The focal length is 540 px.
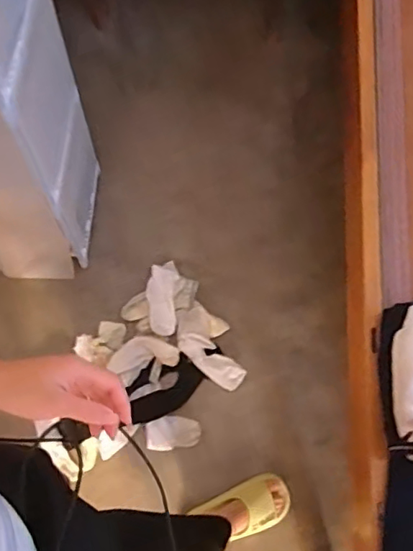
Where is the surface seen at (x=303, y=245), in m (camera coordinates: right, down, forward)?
(0.236, -0.065, 1.396)

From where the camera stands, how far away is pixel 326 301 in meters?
1.324

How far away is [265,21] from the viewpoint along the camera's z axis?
60.55 inches

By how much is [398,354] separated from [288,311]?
1.696 feet

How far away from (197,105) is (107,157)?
0.938ft

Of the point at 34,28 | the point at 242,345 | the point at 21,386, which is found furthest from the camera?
the point at 242,345

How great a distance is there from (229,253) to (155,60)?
57.3 cm

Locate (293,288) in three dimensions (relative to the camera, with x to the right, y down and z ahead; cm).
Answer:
(20.7, 4.1, 135.0)

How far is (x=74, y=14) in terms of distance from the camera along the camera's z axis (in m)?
1.445

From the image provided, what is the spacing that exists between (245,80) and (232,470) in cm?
102.2

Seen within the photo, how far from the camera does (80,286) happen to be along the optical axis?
4.344 ft

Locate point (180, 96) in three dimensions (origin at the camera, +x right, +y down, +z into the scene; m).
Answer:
(-0.078, -0.474, 1.529)

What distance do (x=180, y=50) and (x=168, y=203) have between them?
0.428 m

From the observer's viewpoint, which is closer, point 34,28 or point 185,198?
point 34,28

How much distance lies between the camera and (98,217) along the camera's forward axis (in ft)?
4.604

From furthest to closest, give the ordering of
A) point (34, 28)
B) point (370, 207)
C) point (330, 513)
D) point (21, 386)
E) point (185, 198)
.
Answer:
point (185, 198) → point (330, 513) → point (370, 207) → point (34, 28) → point (21, 386)

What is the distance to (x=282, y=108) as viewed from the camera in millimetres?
1524

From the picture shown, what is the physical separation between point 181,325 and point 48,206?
1.429 ft

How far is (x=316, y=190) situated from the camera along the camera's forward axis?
4.729 ft

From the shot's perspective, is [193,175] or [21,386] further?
[193,175]

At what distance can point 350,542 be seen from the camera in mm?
1133

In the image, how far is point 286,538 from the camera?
3.934ft

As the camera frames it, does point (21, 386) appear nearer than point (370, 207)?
Yes
